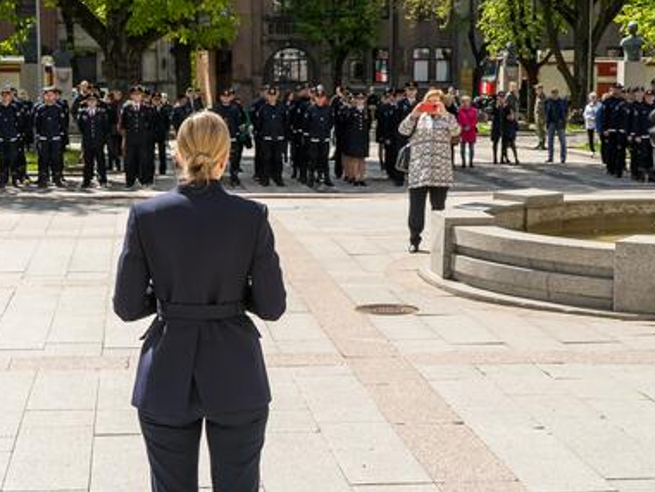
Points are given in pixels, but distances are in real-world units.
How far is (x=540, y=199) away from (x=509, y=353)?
17.4 feet

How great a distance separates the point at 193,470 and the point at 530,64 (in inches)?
2271

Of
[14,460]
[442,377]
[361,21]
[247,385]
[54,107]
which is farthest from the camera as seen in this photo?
[361,21]

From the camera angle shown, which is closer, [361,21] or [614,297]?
[614,297]

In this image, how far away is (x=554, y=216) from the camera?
15619 millimetres

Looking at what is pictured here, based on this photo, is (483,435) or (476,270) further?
(476,270)

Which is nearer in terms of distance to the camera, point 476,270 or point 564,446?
point 564,446

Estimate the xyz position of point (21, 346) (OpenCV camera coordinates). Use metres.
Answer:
(-2.44, 0.80, 10.37)

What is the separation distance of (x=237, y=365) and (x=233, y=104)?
22491 millimetres

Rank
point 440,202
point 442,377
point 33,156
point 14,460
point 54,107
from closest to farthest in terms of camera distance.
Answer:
point 14,460
point 442,377
point 440,202
point 54,107
point 33,156

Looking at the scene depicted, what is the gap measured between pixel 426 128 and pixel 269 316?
1088cm

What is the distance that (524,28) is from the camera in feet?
199

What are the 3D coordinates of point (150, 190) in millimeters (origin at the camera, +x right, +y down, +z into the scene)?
(-3245, -1013, 24061)

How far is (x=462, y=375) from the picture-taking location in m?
9.50

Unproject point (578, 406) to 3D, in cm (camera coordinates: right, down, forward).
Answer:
(162, 104, 866)

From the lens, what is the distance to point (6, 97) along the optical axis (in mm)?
24386

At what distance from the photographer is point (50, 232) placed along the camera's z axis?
58.3ft

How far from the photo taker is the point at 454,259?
1346 cm

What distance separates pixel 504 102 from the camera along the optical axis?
31481 mm

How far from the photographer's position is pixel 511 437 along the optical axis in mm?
7900

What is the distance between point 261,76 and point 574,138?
2743 centimetres

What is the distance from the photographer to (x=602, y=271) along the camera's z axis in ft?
39.5

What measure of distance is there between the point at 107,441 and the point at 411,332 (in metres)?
3.95
